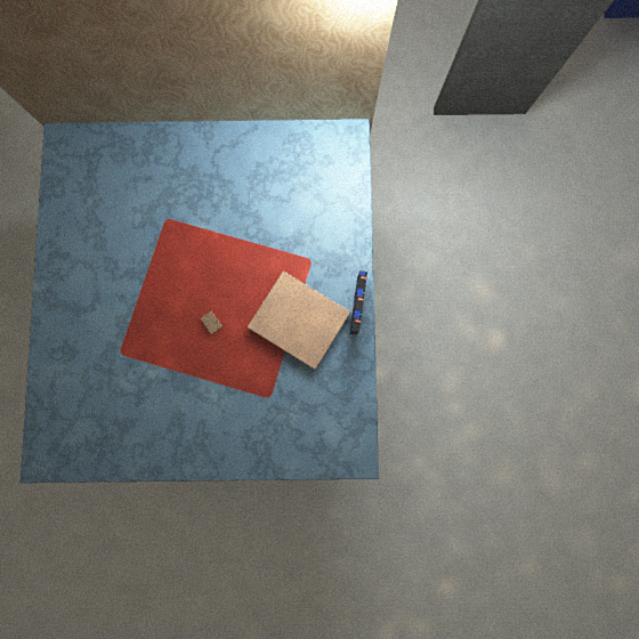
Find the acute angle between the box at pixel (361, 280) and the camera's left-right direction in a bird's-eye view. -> about 82 degrees
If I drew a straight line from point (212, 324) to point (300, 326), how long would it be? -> about 225 mm
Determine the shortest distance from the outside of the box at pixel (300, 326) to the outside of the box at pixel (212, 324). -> about 66 mm
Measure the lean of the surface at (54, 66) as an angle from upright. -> about 0 degrees
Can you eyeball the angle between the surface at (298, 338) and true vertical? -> about 90 degrees
